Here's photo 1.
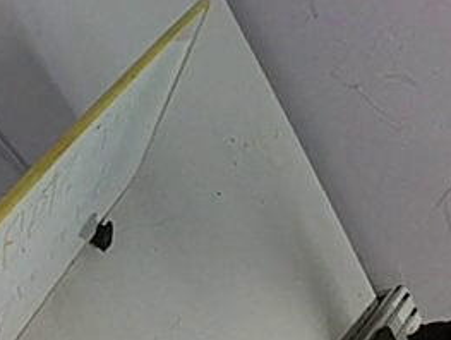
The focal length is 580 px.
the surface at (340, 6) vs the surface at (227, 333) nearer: the surface at (227, 333)
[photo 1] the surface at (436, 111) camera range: 77.8 cm
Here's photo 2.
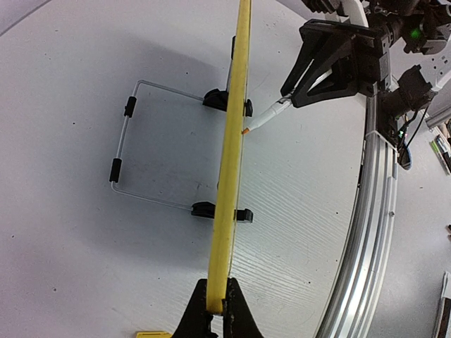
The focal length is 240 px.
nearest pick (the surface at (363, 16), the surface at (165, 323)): the surface at (363, 16)
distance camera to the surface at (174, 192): 28.2 cm
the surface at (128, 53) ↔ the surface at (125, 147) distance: 16.5 cm
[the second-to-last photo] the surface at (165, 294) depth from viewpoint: 56.0 cm
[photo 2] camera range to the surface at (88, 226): 23.6 cm
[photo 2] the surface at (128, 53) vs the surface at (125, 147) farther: the surface at (128, 53)
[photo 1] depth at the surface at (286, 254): 73.0 cm
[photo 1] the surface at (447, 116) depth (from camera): 77.1 cm
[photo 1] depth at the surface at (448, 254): 81.1 cm
